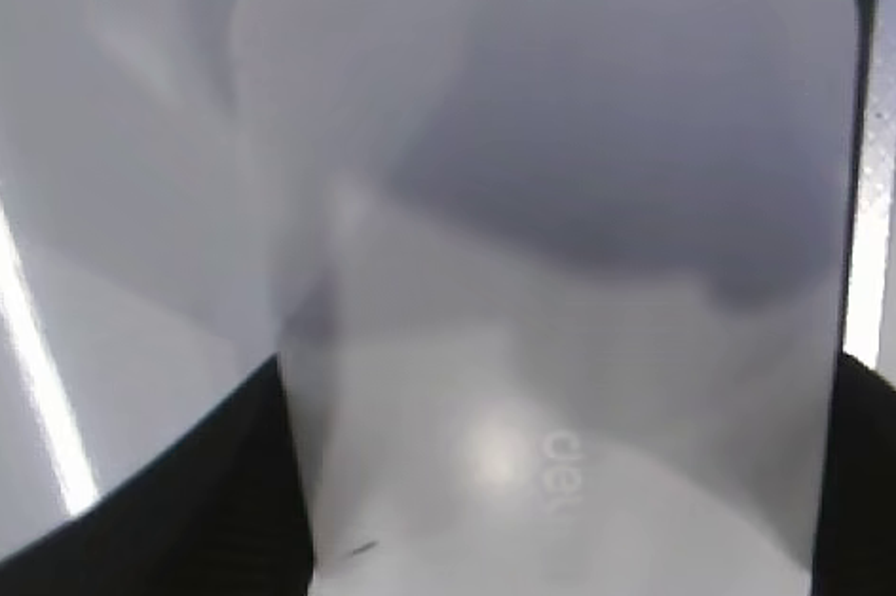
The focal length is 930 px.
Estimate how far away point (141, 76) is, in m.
0.120
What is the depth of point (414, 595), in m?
0.115
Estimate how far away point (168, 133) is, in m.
0.124
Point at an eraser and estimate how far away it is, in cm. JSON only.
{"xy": [549, 304], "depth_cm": 10.1}
